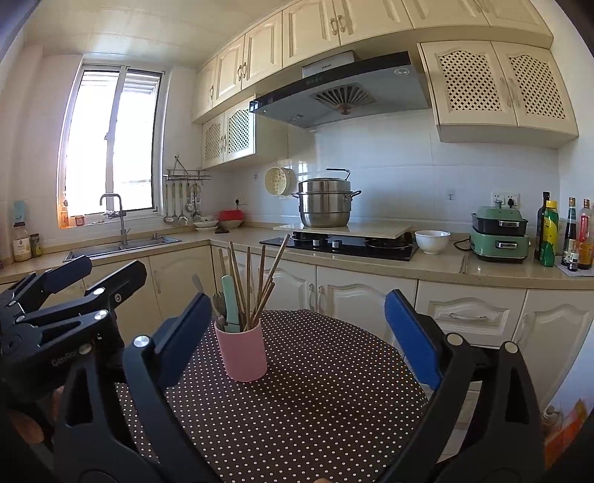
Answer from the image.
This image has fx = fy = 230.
How much distance separates the camera from the spot at pixel x=372, y=88? No need to be exact. Answer: roughly 0.9 m
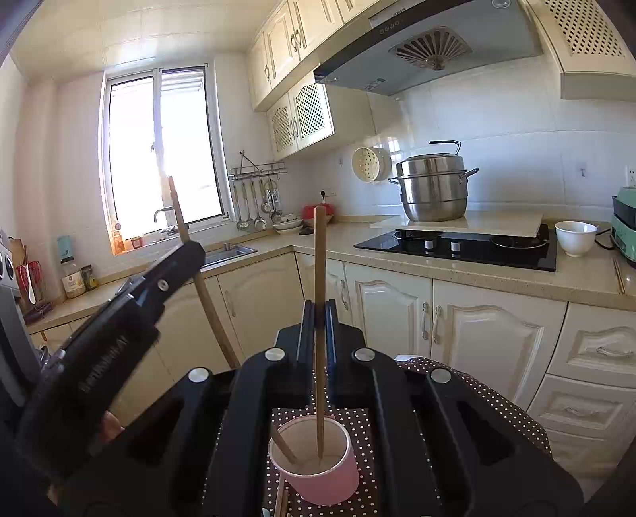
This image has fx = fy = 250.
How much distance separates the camera from the spot at pixel x=359, y=100? No need to be exact. Answer: roughly 1.3 m
